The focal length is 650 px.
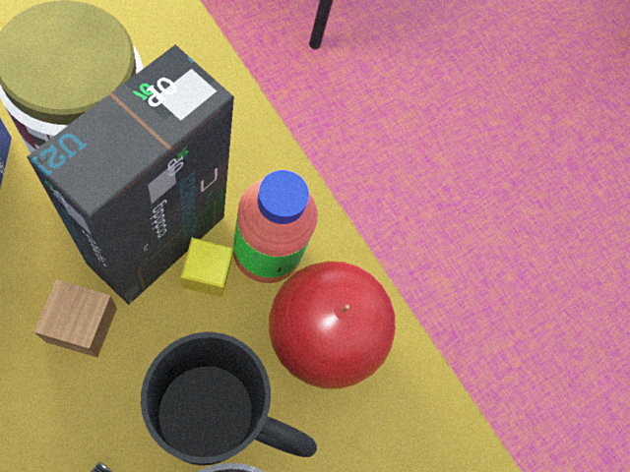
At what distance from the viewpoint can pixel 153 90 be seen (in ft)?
1.053

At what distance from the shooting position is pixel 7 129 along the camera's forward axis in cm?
48.1

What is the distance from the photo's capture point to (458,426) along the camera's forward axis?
0.460 m

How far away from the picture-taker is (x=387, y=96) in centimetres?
152.0

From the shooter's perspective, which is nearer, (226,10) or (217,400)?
(217,400)

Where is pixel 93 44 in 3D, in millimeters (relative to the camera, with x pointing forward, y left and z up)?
(350, 120, 104)

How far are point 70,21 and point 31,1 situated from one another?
8.14 inches

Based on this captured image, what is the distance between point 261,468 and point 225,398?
0.168 feet

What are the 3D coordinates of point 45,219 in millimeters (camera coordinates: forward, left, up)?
(463, 193, 12)

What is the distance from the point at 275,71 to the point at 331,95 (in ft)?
0.464

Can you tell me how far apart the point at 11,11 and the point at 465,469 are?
0.491 m

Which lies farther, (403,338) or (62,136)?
(403,338)

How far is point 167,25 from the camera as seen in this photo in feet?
1.754

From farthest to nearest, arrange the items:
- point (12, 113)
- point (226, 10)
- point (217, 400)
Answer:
point (226, 10) > point (217, 400) > point (12, 113)

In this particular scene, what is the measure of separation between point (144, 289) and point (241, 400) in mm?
103

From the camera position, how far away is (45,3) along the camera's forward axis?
13.93 inches

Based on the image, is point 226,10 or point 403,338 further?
point 226,10

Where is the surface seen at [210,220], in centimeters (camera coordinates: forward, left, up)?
(46.0, 7.5, 1.1)

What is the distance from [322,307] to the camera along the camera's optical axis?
39.5 cm

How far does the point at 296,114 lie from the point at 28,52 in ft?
3.745

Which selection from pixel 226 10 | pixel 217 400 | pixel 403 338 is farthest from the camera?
pixel 226 10

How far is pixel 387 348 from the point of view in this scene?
411 millimetres

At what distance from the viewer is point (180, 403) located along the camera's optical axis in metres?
0.431
